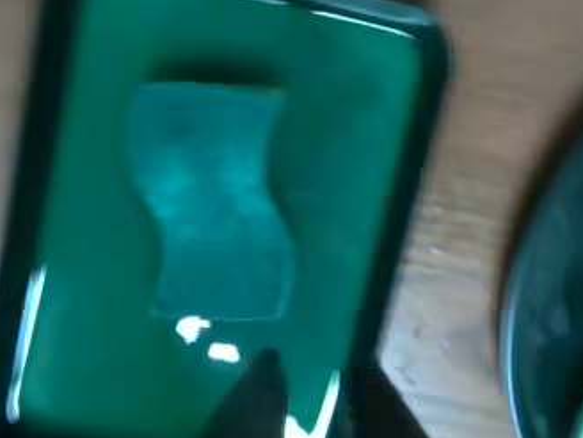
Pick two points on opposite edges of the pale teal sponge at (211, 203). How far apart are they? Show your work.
Actual size ≈ 11.6 cm
Edges: (202, 84), (220, 320)
Apparent size = sqrt((220 - 202)^2 + (320 - 84)^2) = 237 px
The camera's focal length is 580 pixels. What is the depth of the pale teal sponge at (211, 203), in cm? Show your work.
Distance = focal length * actual size / apparent size = 580 * 11.6 / 237 = 28.4 cm
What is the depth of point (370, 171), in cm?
31.0
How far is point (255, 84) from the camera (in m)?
0.297
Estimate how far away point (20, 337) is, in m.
0.302
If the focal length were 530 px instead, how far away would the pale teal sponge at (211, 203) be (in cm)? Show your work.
Distance = focal length * actual size / apparent size = 530 * 11.6 / 237 = 25.9 cm
